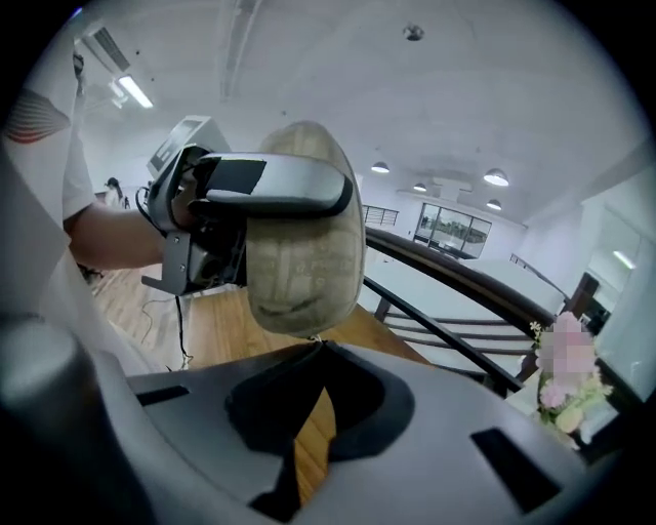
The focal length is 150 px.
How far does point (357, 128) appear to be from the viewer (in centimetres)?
318.9

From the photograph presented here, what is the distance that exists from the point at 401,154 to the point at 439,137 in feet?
4.442

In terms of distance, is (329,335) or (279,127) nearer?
(329,335)

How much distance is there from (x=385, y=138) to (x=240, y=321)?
501.2cm

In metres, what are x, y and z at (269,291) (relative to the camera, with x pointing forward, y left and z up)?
(0.103, 0.040, -0.019)

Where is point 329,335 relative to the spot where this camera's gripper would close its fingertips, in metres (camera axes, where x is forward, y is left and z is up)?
(0.349, -0.015, -0.166)

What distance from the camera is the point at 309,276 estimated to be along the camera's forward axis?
10.0 centimetres

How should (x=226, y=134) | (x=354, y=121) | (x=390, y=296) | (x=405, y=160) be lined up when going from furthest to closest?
(x=405, y=160) → (x=354, y=121) → (x=226, y=134) → (x=390, y=296)

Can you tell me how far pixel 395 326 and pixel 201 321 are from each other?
7.064ft

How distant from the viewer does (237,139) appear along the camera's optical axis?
271.0 centimetres

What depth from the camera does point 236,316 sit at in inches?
18.10

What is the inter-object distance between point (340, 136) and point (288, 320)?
16.290ft

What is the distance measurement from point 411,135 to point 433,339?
4491 millimetres

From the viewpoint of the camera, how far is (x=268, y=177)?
8.1 centimetres

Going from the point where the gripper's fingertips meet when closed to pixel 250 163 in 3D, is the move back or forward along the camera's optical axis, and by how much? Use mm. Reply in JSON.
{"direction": "back", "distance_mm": 24}

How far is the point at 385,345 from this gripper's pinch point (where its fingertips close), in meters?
0.434

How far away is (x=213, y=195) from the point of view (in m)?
0.087

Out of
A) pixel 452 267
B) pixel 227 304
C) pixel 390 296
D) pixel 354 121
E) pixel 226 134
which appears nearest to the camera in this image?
pixel 452 267

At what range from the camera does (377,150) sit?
3.957 meters

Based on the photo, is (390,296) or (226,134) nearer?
(390,296)

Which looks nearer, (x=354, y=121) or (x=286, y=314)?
(x=286, y=314)

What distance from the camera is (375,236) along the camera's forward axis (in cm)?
58.4

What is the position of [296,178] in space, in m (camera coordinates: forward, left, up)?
(0.079, 0.017, 0.048)

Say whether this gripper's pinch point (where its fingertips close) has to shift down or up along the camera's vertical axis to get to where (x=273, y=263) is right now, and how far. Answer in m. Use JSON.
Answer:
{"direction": "up", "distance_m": 0.054}

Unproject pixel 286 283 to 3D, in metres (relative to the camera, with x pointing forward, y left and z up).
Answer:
(0.101, 0.027, -0.012)

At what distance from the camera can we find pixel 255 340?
39.5cm

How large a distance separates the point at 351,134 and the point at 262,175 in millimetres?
4890
